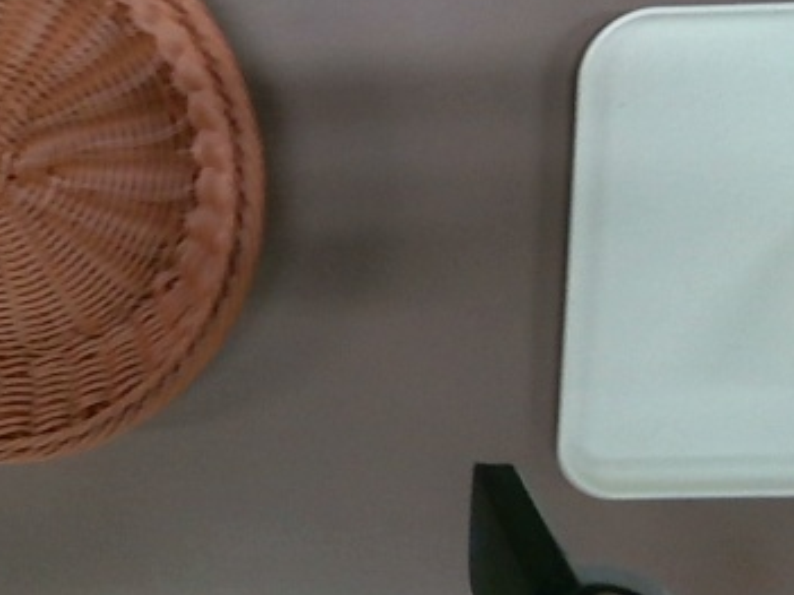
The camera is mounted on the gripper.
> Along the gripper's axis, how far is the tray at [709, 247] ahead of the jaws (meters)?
0.283 m.
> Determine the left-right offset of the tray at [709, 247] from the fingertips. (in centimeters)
23.1 cm right.
